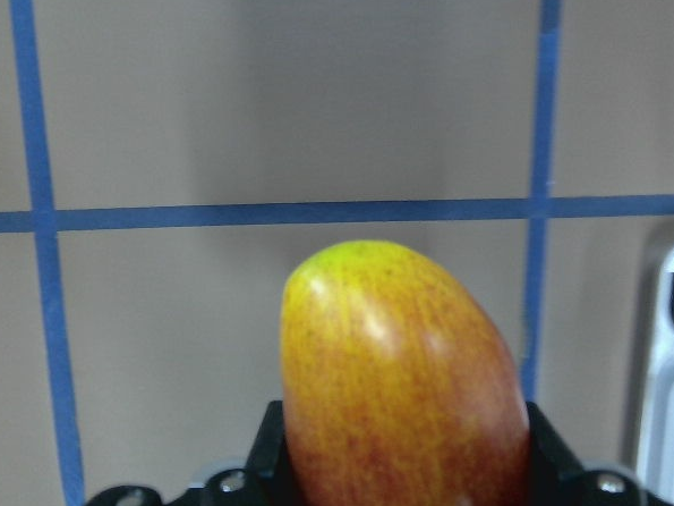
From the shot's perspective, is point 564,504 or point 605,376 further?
point 605,376

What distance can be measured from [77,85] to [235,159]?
8.0 cm

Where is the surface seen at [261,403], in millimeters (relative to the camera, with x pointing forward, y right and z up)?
(283, -41, -81)

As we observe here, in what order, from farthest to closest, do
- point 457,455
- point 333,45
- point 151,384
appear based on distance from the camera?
point 151,384, point 333,45, point 457,455

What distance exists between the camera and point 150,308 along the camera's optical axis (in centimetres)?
27.0

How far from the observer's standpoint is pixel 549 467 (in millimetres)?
119

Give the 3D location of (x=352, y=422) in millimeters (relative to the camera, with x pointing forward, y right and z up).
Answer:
(110, 3, -36)

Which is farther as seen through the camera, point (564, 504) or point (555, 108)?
point (555, 108)

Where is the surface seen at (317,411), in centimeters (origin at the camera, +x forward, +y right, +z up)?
(11.5, -0.4, -3.5)

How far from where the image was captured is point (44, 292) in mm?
267

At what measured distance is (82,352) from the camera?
10.74 inches

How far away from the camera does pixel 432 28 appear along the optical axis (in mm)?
255

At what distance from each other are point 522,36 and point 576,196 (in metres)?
0.084

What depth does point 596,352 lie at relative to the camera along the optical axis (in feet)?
0.908

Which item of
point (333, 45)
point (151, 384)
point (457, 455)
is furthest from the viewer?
point (151, 384)

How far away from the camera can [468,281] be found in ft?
0.902

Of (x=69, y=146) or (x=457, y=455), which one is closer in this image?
(x=457, y=455)

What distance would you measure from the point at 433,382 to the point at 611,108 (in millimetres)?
219

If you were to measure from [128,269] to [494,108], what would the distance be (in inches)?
7.89

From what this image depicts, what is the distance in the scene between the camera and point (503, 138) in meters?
0.265

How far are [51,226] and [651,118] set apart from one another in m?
0.307

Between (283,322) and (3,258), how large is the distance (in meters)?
0.203

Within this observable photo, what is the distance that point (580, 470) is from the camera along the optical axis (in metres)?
0.113
